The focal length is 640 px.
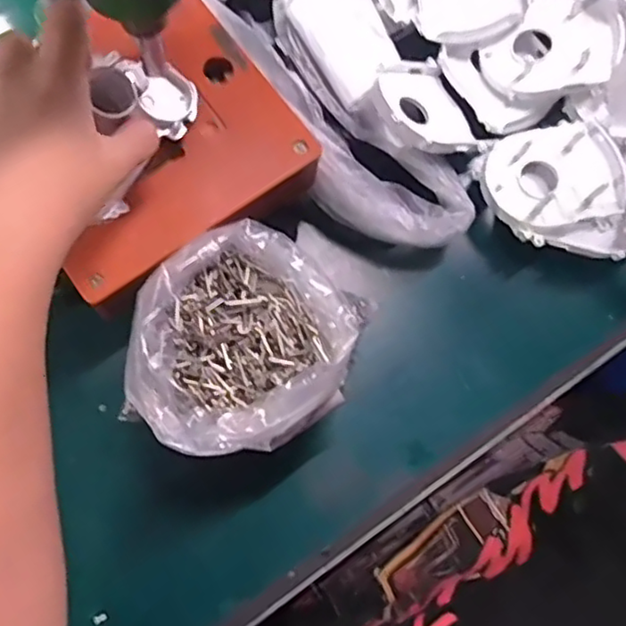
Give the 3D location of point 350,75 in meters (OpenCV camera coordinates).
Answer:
(0.024, -0.154, 0.407)

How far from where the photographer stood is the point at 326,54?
40.6 cm

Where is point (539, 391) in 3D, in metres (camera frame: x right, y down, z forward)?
(0.143, 0.048, 0.429)

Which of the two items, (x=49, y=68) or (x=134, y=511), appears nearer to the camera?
(x=49, y=68)

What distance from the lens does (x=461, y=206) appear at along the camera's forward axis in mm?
388

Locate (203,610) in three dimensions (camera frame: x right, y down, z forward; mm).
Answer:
(-61, 161, 365)

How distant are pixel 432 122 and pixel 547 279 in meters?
0.126

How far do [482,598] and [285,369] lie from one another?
0.412ft

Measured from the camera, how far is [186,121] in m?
0.340

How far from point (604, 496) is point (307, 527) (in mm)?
174

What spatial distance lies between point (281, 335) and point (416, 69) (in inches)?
8.49

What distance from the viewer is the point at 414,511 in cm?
40.1

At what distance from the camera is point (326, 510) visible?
0.376 meters

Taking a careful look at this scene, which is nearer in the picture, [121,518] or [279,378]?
[279,378]

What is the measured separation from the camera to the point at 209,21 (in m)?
0.359

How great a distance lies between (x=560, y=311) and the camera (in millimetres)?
430

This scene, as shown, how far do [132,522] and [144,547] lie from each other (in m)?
0.015

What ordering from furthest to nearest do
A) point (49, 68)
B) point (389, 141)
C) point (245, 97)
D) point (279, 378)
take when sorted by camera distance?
point (389, 141)
point (245, 97)
point (279, 378)
point (49, 68)

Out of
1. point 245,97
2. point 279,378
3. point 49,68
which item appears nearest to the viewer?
point 49,68

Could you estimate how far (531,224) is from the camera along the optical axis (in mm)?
396

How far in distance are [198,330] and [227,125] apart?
117 millimetres

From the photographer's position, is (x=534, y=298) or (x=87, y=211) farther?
(x=534, y=298)

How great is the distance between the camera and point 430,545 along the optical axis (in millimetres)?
322
